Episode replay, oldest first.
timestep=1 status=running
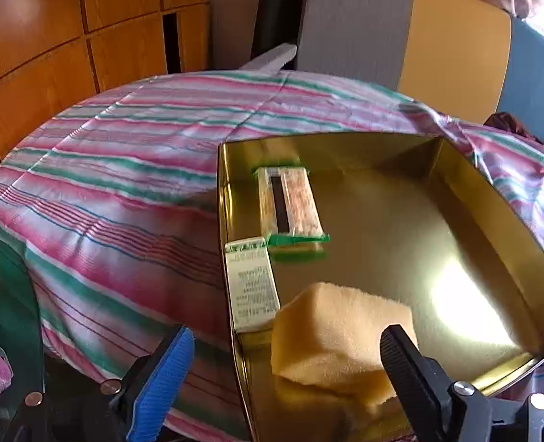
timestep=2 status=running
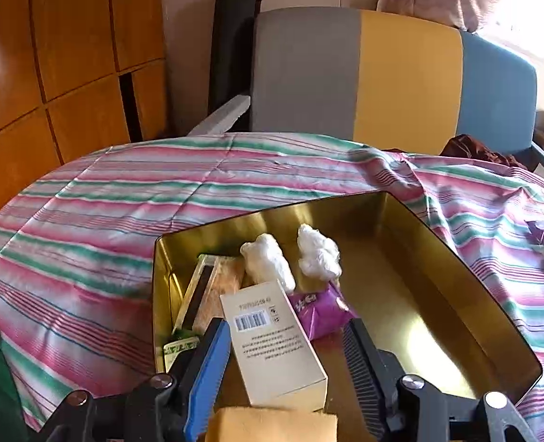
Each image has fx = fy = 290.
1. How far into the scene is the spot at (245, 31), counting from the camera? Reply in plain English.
The spot at (245, 31) appears at a camera distance of 97.4 centimetres.
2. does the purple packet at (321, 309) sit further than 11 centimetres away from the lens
yes
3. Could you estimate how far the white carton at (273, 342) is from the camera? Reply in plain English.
The distance between the lens and the white carton at (273, 342) is 18.3 centimetres.
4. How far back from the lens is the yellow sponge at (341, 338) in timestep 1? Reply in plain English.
Seen from the camera, the yellow sponge at (341, 338) in timestep 1 lies at a depth of 12.3 centimetres.
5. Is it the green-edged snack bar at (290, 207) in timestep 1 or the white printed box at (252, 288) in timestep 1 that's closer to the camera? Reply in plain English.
Of the green-edged snack bar at (290, 207) in timestep 1 and the white printed box at (252, 288) in timestep 1, the shallower in depth is the white printed box.
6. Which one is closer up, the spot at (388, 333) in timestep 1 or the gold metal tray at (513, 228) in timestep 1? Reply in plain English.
Comparing how far the spot at (388, 333) in timestep 1 and the gold metal tray at (513, 228) in timestep 1 are from the camera, the nearer is the spot at (388, 333) in timestep 1.
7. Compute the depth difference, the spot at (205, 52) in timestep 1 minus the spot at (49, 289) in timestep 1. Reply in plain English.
The depth offset of the spot at (205, 52) in timestep 1 relative to the spot at (49, 289) in timestep 1 is 98.8 centimetres.
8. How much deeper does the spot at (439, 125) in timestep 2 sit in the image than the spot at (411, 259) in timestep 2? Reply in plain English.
Along the optical axis, the spot at (439, 125) in timestep 2 is offset behind the spot at (411, 259) in timestep 2 by 57.4 centimetres.
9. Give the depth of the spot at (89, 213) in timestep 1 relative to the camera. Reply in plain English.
In camera coordinates, the spot at (89, 213) in timestep 1 has a depth of 29.2 centimetres.
